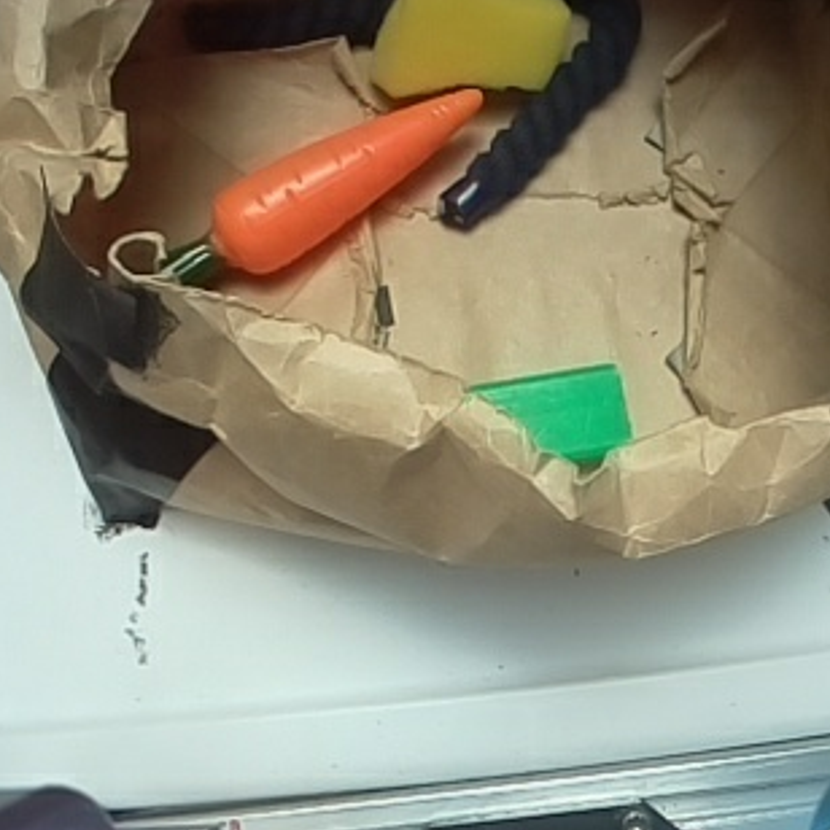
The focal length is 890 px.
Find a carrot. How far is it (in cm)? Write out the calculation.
Location: (338, 181)
Edges: (307, 149), (346, 226)
Size in the image = sqrt((346 - 307)^2 + (226 - 149)^2) = 86 px
True size ≈ 2.6 cm
Depth = focal length * true size / size in the image = 890 * 2.6 / 86 = 26.9 cm
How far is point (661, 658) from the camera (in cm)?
28.9
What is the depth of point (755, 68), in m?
0.296
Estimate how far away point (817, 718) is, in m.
0.286
